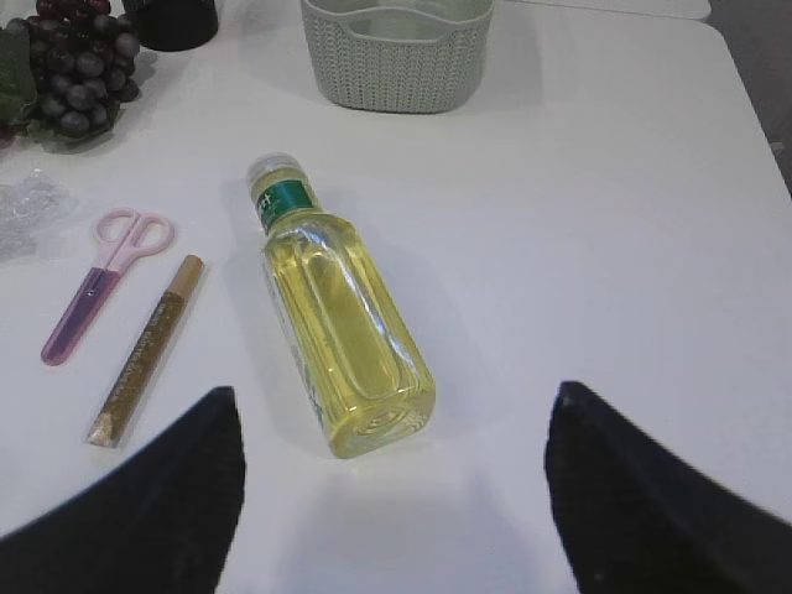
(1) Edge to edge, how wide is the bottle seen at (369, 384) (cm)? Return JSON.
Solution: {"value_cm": 6.1}
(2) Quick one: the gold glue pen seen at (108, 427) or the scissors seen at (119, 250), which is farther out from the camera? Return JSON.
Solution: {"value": "scissors"}
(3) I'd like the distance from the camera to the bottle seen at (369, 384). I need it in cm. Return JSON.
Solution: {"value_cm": 30.6}
